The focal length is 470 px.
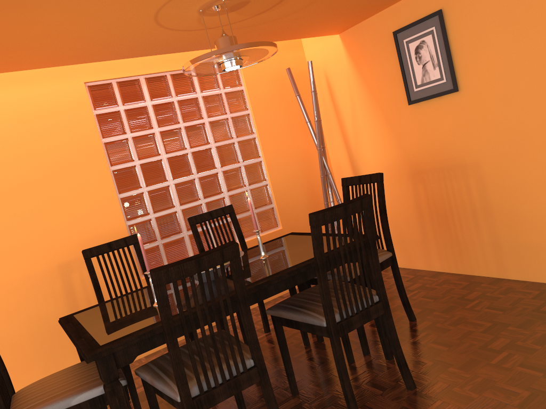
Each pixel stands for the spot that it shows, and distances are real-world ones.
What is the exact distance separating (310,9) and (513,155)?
4.33 feet

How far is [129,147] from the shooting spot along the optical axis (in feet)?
9.75

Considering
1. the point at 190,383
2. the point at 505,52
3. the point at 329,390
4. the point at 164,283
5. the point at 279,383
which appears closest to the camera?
the point at 164,283

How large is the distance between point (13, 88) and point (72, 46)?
30.0 inches

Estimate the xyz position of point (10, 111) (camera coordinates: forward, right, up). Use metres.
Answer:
(2.63, -1.46, 0.52)

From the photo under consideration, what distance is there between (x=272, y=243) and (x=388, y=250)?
600 mm

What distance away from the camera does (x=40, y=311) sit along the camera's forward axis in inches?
105

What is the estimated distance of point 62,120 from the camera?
2.76m

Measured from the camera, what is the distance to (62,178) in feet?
9.02

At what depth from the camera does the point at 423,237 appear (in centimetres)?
317

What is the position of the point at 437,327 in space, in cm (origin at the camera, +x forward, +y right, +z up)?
(234, 81, -61)

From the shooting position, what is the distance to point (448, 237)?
2988 millimetres

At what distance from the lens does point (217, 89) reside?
3292mm

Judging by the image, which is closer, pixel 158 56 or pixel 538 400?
pixel 538 400

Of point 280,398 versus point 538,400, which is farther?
point 280,398

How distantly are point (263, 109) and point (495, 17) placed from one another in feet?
5.35

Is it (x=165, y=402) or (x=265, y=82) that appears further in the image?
(x=265, y=82)

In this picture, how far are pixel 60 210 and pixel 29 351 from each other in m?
0.80

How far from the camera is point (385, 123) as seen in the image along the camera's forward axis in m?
3.17

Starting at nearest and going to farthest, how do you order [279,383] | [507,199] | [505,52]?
[279,383], [505,52], [507,199]

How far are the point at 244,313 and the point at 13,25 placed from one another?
1.33 metres

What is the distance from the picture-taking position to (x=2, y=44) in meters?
1.88

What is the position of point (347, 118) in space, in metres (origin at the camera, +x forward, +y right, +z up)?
(3.47, 0.55, 0.63)
